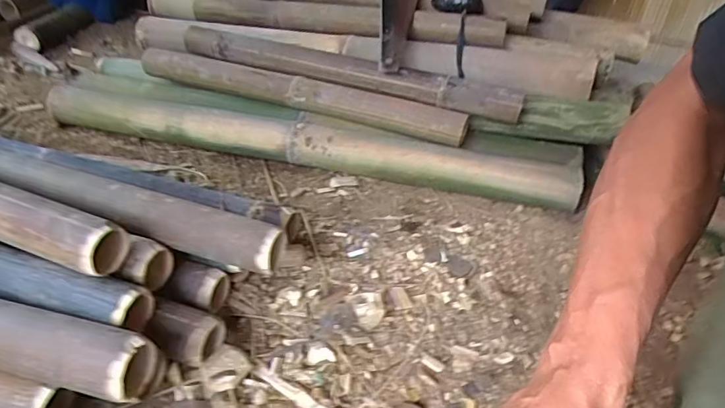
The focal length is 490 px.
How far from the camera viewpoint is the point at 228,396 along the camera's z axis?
510 mm

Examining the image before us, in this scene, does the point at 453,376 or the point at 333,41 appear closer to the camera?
the point at 453,376

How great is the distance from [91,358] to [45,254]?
0.136 m

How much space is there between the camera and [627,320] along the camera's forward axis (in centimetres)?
30.3

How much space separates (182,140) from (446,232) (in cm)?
52.3

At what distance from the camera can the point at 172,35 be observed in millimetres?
989

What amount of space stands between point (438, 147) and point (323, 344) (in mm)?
430

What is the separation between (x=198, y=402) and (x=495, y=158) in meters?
0.595

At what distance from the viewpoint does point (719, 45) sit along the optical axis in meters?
0.312

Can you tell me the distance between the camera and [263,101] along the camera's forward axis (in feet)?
3.076

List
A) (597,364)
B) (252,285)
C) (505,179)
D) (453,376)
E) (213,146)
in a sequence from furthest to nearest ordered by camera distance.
(213,146) > (505,179) > (252,285) > (453,376) > (597,364)

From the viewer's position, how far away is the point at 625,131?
36.3 centimetres

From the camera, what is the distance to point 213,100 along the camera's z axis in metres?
0.946

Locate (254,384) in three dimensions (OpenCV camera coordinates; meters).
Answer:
(-0.114, 0.190, 0.520)

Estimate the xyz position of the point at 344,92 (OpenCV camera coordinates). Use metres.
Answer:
(-0.033, -0.202, 0.896)

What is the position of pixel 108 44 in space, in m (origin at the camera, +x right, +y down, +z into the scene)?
(-0.688, -0.431, 1.336)

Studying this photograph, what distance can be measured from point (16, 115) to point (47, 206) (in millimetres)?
630

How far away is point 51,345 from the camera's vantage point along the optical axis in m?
0.425

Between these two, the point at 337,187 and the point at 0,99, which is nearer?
the point at 337,187

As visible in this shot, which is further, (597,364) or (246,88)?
(246,88)

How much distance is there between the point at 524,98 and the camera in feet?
2.708

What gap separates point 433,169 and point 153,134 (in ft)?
1.720

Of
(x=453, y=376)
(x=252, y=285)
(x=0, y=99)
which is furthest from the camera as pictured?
(x=0, y=99)
